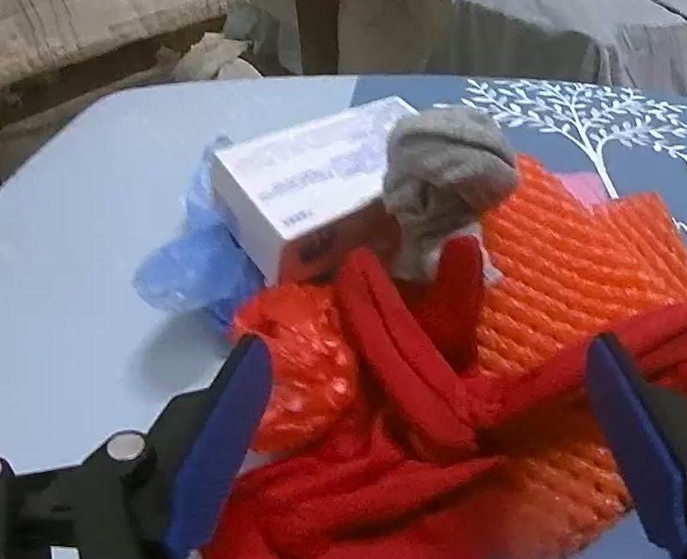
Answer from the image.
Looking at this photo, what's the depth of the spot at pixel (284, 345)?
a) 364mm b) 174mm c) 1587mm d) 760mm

b) 174mm

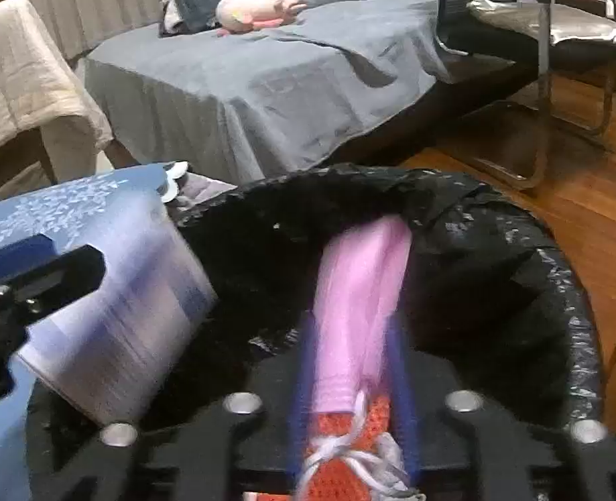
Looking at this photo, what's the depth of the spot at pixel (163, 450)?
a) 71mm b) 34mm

a) 71mm

